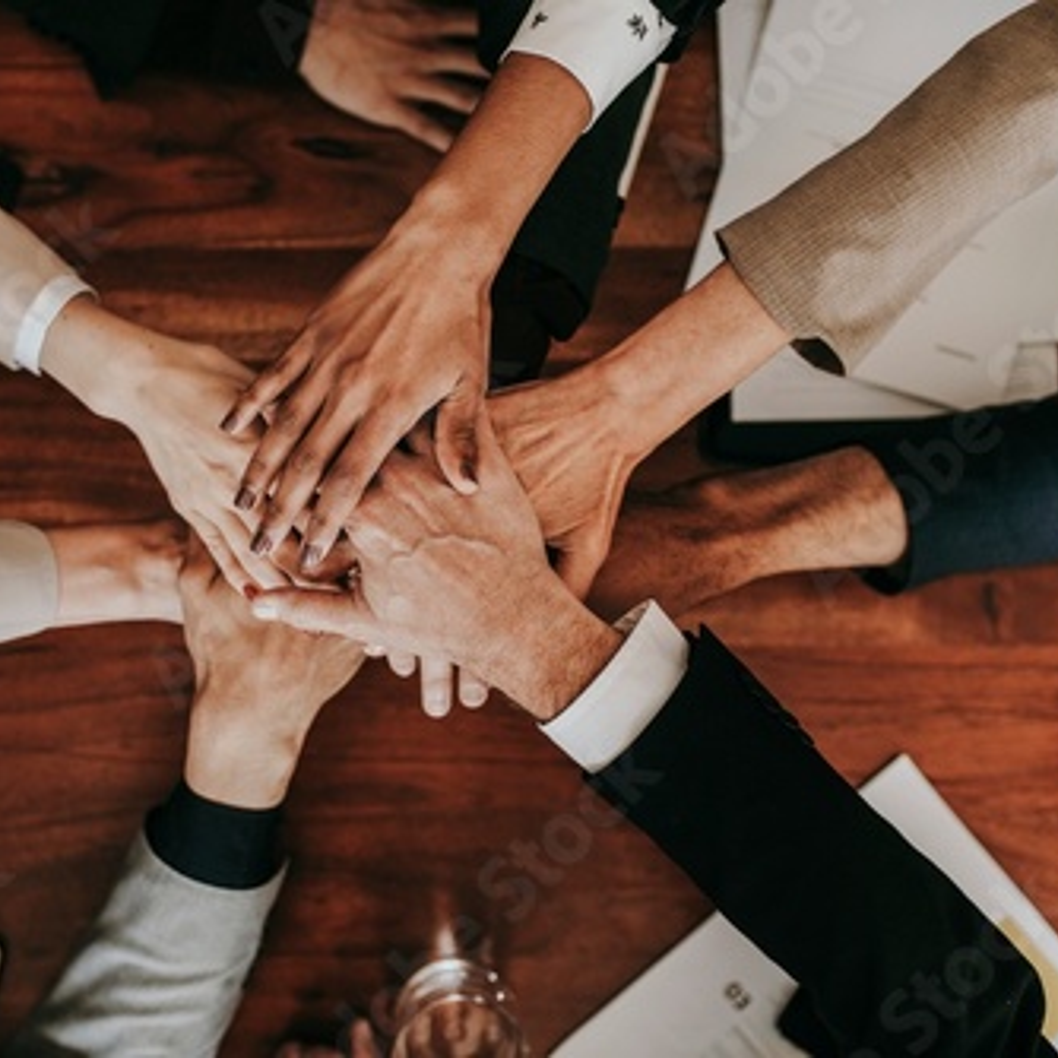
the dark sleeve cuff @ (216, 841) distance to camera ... 45.2 inches
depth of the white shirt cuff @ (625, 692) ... 43.5 inches
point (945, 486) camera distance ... 47.0 inches
